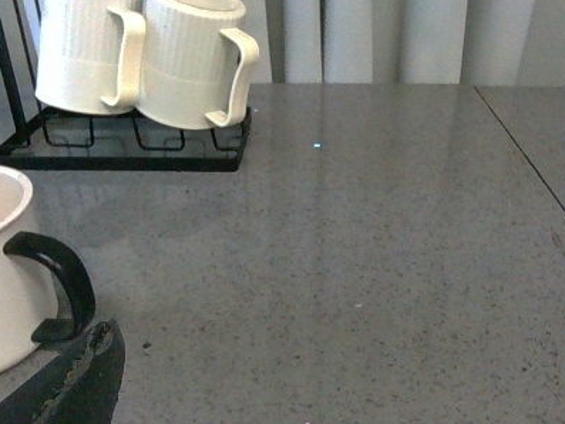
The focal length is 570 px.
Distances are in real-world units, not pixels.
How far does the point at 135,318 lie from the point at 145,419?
78mm

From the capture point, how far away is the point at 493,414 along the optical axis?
0.905 ft

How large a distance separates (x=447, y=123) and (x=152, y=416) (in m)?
0.451

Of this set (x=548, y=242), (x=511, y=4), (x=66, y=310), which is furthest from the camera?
(x=511, y=4)

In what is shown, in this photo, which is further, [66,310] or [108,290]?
[108,290]

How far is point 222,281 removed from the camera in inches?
14.74

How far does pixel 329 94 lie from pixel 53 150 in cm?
32.1

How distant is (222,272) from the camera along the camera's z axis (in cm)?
38.2

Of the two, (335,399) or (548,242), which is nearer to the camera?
(335,399)

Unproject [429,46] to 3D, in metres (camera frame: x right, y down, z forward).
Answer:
(0.187, -0.211, 0.715)

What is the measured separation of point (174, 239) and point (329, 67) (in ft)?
1.324

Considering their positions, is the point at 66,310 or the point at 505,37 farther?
the point at 505,37

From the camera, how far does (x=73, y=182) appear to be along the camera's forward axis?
503 millimetres

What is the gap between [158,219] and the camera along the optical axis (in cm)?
44.4

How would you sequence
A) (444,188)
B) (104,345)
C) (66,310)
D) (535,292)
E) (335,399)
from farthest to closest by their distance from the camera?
(444,188), (535,292), (66,310), (335,399), (104,345)

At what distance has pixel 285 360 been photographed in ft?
1.018

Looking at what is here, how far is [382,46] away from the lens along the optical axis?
2.404ft

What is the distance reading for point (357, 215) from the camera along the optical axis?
44.5 centimetres

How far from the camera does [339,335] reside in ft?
1.073

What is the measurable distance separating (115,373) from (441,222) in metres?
0.368

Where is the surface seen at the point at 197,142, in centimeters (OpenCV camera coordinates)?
(-8.5, -6.9, 56.7)

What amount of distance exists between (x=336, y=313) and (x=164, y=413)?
0.117m

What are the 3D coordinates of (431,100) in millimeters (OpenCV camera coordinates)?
(177, -133, 669)
